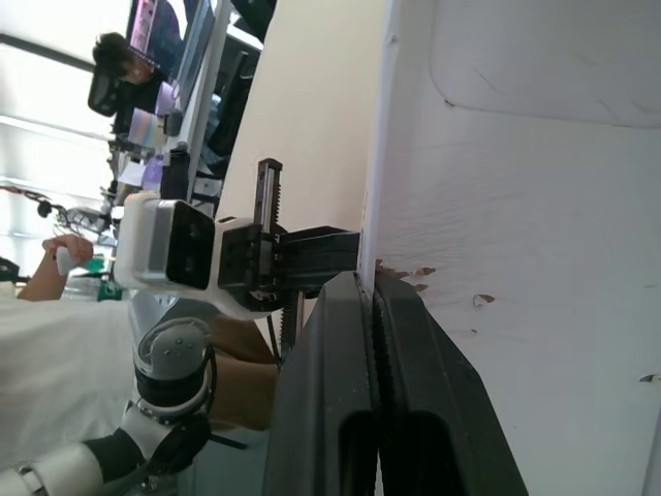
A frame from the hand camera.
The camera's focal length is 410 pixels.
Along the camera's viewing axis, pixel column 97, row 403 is 72 cm out.
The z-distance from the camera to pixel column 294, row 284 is 22 cm.
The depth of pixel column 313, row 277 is 20 cm.
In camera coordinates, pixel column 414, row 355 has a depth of 7 cm.
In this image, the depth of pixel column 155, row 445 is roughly 33 cm.
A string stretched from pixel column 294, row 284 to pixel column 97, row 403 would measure 68 cm.
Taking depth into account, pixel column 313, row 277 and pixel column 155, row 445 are 23 cm apart.
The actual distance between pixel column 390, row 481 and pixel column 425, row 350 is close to 2 cm.
